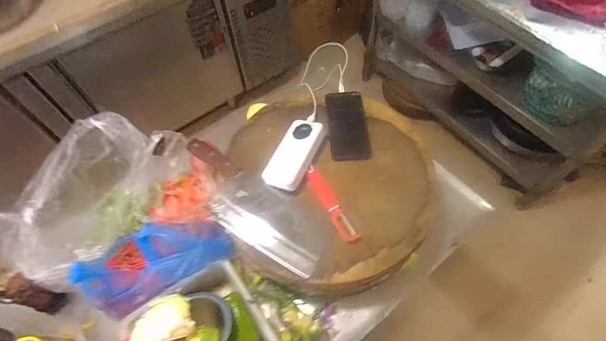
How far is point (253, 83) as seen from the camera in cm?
179.5

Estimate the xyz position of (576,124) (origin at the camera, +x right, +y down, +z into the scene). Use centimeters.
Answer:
(94.5, -15.9, 118.5)

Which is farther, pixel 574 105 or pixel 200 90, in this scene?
pixel 200 90

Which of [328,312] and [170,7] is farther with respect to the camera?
[170,7]

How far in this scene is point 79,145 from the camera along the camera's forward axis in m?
0.692

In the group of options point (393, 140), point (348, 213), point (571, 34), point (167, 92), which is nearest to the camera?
point (348, 213)

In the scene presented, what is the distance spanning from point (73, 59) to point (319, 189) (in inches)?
46.45

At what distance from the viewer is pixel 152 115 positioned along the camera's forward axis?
157.7 centimetres

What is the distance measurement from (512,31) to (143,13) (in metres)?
1.376

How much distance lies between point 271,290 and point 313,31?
67.37 inches

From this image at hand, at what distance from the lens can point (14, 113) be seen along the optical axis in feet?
4.044

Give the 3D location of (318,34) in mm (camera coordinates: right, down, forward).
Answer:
(89, -801, 2020)

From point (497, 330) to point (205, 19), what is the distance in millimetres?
1689

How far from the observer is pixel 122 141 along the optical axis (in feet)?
2.244

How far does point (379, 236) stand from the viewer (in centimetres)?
59.8

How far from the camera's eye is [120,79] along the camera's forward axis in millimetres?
1431

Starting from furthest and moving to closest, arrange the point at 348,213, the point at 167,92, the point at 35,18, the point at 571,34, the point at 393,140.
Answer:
the point at 167,92
the point at 35,18
the point at 571,34
the point at 393,140
the point at 348,213

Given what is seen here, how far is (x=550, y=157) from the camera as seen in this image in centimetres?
135.5

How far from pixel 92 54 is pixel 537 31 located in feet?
5.125

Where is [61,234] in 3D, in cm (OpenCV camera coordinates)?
(-44.3, 11.8, 63.0)

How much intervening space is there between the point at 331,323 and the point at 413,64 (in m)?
1.417

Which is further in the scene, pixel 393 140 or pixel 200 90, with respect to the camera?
pixel 200 90

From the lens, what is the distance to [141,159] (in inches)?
28.14
